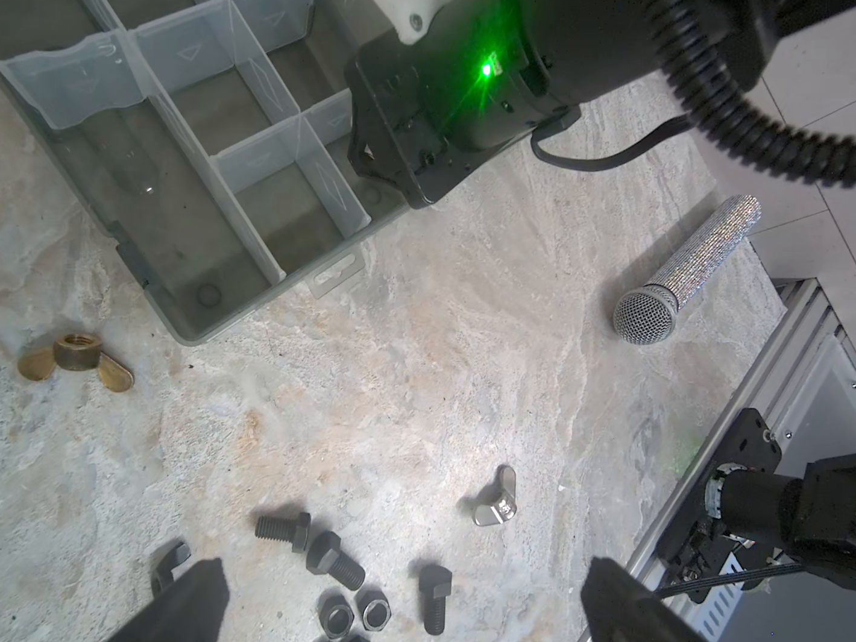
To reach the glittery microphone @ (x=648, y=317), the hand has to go right.
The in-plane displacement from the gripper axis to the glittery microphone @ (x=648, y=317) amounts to 0.228 m to the right and 0.055 m down.
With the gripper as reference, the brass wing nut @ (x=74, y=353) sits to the left.
